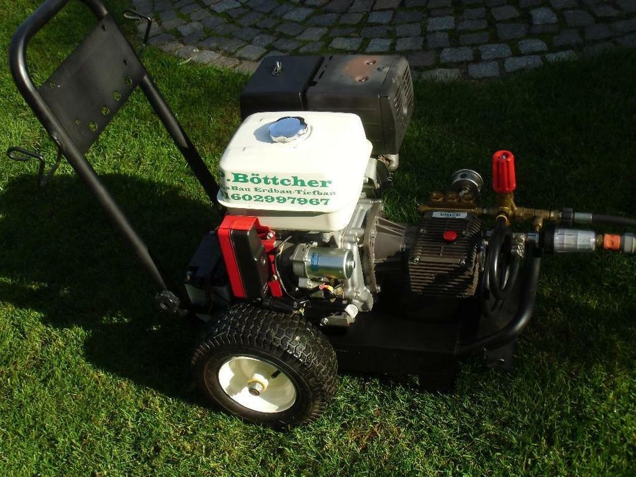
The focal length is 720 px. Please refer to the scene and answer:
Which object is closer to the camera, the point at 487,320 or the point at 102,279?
the point at 487,320

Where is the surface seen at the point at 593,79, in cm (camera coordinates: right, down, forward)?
(173, -100, 452)

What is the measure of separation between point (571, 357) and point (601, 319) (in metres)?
0.27

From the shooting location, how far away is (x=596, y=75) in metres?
4.51

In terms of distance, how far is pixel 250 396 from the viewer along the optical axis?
308 cm

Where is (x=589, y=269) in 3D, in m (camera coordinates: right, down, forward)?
(1.30, 0.15, 3.44)

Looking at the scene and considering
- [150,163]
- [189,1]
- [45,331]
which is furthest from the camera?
[189,1]

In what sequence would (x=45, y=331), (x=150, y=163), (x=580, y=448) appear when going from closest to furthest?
(x=580, y=448) < (x=45, y=331) < (x=150, y=163)

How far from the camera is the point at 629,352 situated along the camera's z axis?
305 centimetres

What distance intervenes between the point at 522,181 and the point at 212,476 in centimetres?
230

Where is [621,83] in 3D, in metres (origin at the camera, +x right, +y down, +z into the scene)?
(1.88, -0.96, 4.46)

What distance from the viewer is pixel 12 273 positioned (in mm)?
4004

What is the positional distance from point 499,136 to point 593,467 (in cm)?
219

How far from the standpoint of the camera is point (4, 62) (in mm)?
6031

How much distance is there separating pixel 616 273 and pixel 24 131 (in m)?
4.05

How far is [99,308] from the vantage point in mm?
3742

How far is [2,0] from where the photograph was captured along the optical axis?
6.88 m

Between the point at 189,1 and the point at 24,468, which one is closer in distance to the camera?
the point at 24,468

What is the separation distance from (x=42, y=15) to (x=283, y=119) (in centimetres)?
91

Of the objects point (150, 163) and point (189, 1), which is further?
point (189, 1)

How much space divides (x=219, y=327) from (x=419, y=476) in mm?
971

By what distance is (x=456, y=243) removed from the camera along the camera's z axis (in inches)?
107

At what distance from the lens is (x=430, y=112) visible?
4.55 metres
